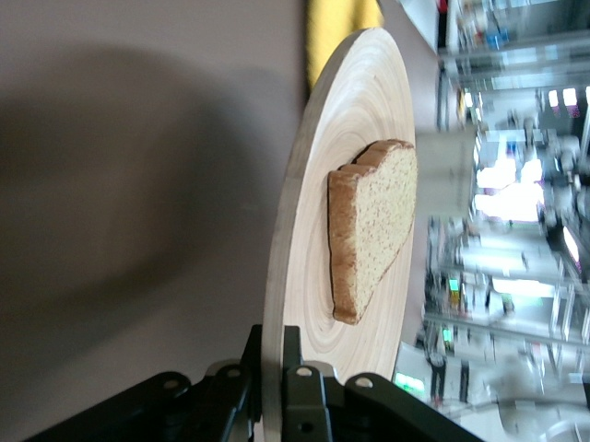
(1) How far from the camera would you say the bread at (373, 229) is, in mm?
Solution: 257 millimeters
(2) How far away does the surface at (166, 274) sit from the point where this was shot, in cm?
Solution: 23.3 centimeters
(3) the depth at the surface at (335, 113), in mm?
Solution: 204 millimeters
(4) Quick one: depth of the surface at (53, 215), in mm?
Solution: 167 millimeters
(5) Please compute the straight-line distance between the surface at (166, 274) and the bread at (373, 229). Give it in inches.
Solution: 5.7 inches
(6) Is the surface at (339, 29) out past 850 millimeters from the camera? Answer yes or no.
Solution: no
